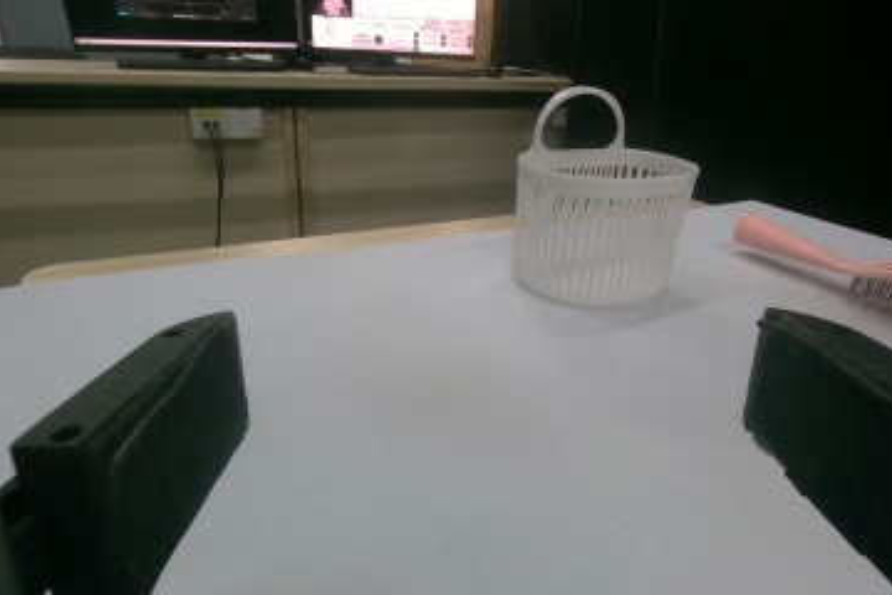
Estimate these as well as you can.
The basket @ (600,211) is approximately twelve centimetres in width.
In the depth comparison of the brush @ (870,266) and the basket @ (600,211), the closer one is the basket.
